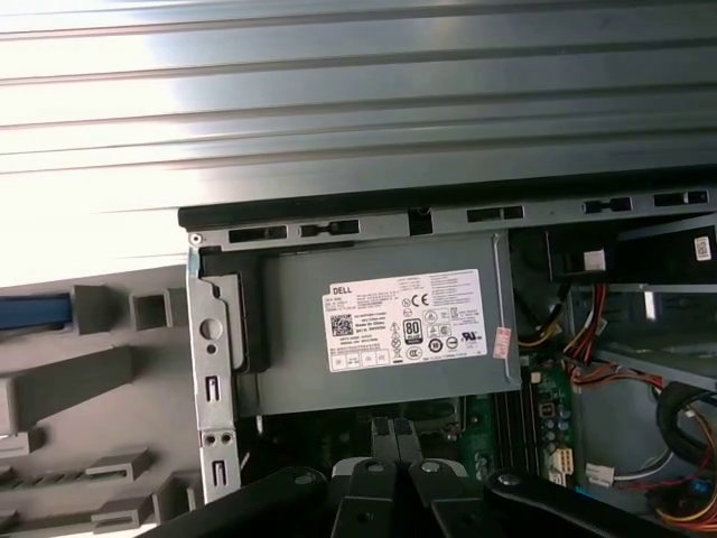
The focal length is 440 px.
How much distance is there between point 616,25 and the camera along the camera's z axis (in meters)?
0.388

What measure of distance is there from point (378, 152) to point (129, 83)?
0.222 m

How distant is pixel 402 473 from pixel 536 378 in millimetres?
267

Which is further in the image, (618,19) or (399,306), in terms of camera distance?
(618,19)

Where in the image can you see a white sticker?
(409,319)

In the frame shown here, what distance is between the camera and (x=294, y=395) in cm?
21.5

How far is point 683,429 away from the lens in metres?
0.346

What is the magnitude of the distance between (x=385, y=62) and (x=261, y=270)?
0.256 meters

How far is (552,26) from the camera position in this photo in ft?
1.266

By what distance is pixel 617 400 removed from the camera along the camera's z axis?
36.8 centimetres

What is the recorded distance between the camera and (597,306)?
1.052ft

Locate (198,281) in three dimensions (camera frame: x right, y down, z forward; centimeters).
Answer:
(-7.3, 0.3, 20.1)

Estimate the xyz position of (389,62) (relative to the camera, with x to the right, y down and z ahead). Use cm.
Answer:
(2.7, -18.4, 38.1)

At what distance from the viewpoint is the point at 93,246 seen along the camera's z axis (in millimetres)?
372

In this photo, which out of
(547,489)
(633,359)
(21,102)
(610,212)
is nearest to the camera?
(547,489)

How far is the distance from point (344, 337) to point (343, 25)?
29.7cm

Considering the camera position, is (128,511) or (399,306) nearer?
(399,306)

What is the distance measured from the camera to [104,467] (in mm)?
342
